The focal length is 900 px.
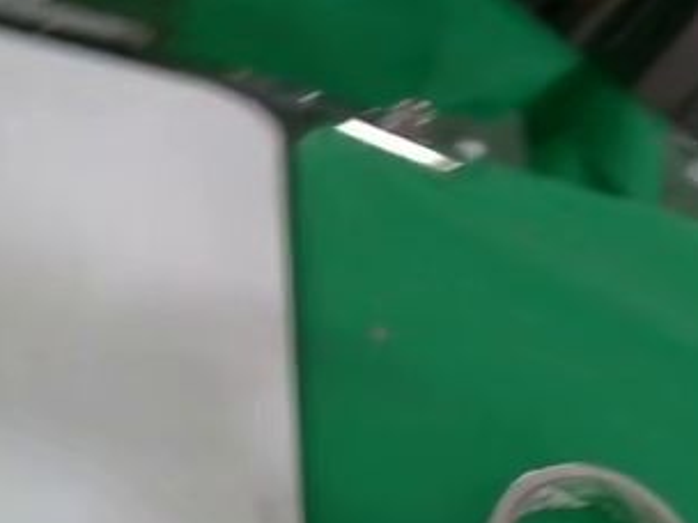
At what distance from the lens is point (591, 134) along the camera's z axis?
4.282ft

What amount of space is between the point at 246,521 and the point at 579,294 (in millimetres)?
270

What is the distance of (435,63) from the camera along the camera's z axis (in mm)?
1221

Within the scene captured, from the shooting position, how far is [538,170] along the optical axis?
4.555 ft

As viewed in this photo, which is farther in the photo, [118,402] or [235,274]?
[235,274]

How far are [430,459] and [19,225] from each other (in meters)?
0.205

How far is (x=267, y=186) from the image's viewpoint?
49.7 cm

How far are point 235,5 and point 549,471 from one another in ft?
3.261

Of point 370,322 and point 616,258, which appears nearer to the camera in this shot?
point 370,322

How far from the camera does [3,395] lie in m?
0.322

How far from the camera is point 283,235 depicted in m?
0.463

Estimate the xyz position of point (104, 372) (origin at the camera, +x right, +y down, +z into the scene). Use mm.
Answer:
(-93, 43, 346)

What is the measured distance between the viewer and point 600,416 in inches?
16.49

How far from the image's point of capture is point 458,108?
4.198 ft

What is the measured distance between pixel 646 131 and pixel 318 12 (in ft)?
1.540

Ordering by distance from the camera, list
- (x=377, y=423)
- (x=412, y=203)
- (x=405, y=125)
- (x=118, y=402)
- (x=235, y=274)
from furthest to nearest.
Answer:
(x=405, y=125) > (x=412, y=203) > (x=235, y=274) > (x=377, y=423) > (x=118, y=402)

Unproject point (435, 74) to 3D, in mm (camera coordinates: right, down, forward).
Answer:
(116, -246, 1231)

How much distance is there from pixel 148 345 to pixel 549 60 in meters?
1.008

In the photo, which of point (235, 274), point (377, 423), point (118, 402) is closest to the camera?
point (118, 402)

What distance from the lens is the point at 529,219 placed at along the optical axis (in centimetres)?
56.2

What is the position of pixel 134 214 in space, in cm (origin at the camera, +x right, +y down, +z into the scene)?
(-10.1, -2.1, 43.8)

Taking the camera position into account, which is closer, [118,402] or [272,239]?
[118,402]

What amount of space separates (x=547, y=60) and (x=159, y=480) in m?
1.063
